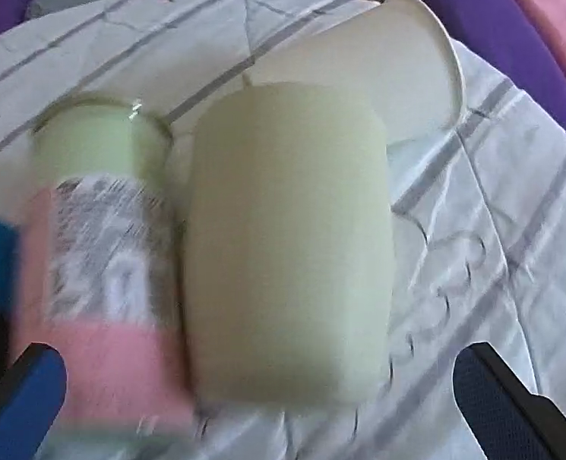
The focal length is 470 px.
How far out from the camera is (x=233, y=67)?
0.27m

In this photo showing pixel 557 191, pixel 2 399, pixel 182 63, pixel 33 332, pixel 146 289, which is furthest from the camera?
pixel 182 63

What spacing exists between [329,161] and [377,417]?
0.10 meters

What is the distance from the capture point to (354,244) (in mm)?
145

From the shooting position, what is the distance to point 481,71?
0.27 meters

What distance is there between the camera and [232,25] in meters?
0.29

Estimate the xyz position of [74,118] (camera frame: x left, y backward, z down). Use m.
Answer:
(0.082, -0.170, -0.044)

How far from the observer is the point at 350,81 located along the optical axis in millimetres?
189

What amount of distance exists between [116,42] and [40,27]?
79 millimetres

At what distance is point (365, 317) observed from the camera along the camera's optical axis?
142 mm

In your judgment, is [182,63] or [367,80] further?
[182,63]

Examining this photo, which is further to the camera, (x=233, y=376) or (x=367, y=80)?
(x=367, y=80)

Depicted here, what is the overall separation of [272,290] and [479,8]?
1.844 ft

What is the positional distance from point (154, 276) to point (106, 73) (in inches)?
6.80

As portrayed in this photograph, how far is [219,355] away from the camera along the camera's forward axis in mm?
137

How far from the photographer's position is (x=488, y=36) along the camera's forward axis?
499mm

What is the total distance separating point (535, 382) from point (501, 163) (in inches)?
4.55

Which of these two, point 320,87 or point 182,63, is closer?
point 320,87

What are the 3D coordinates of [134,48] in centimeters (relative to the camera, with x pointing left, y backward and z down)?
(9.6, -27.8, -11.8)

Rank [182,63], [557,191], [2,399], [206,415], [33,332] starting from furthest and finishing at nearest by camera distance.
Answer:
[182,63] > [557,191] > [206,415] > [33,332] > [2,399]

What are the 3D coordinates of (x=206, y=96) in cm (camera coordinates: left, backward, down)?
(4.3, -25.4, -7.5)

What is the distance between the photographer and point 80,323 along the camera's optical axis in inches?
5.21
